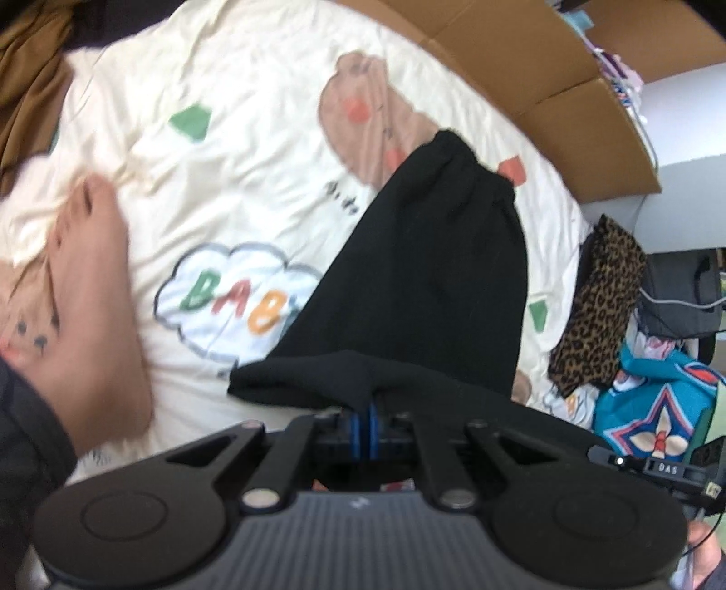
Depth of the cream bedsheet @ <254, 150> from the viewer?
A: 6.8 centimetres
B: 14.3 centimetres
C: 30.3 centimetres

C: 30.3 centimetres

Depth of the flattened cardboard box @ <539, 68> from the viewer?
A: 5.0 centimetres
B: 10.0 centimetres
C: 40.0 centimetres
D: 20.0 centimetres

C: 40.0 centimetres

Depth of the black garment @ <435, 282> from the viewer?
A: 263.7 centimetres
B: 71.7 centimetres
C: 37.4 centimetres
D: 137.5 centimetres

C: 37.4 centimetres

